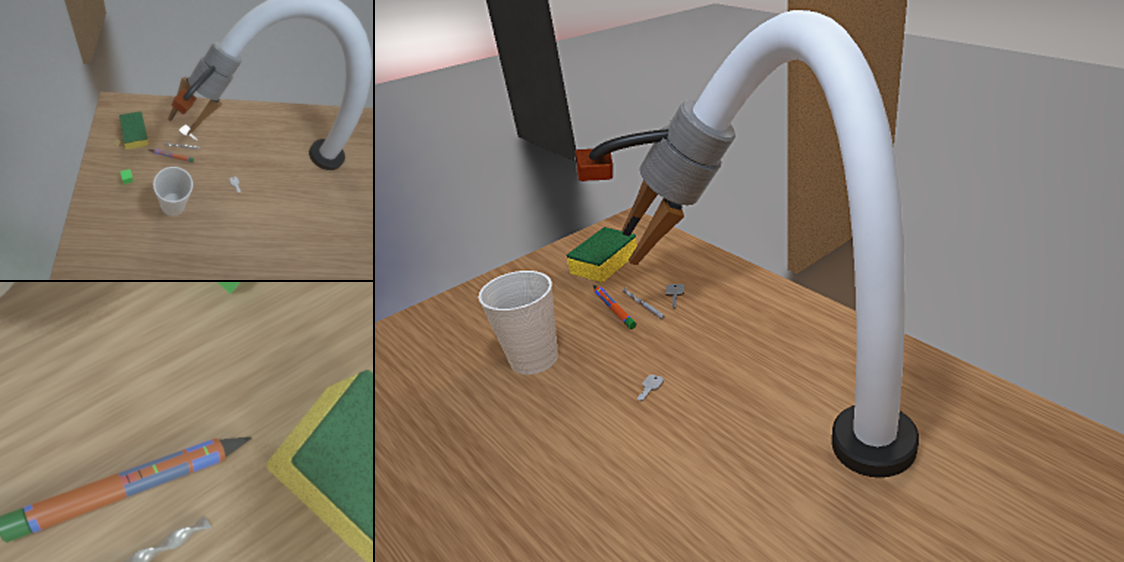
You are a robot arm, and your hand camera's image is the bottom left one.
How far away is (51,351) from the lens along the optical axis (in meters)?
0.212

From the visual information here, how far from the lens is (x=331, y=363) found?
0.246 metres

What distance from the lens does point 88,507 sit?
0.634 feet

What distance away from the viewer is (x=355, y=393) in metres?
0.206

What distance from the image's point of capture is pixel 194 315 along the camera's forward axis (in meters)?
0.232

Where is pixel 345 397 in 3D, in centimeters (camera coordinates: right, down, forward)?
(7.5, -1.2, 20.4)

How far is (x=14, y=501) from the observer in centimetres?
19.7

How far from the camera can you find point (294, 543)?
0.224m

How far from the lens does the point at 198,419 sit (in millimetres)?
223

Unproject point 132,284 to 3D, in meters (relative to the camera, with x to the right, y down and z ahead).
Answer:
(-0.027, -0.069, 0.227)

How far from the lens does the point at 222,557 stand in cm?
21.4
